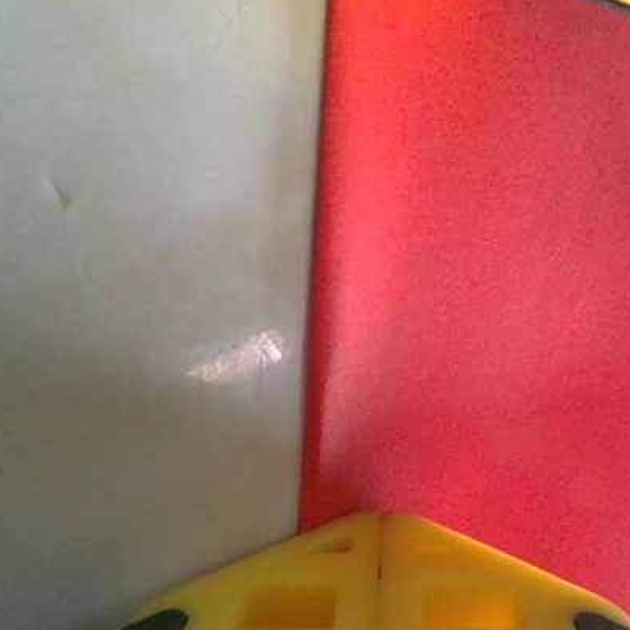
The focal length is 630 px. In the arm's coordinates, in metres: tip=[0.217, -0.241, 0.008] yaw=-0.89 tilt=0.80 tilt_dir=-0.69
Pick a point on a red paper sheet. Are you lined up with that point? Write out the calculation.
Red paper sheet: at (504, 111)
Where the gripper would land, going straight down: (371, 541)
Gap right in the image: about 0.027 m
Gap up in the image: about 0.062 m
Image right, in the arm's axes = (cos(yaw), sin(yaw)) = (cos(-0.89), sin(-0.89)) = (0.629, -0.777)
Image up, in the arm's axes = (-sin(yaw), cos(yaw)) = (0.777, 0.629)
Move = gap right * image right + gap up * image up = 0.027 * (0.629, -0.777) + 0.062 * (0.777, 0.629) = (0.065, 0.018) m
Goal = tip + move = (0.217, -0.241) + (0.065, 0.018) = (0.282, -0.223) m
Length of the move = sqrt(0.065^2 + 0.018^2) = 0.067 m
Lined up (within 0.02 m)? 0.067 >= 0.02, so no
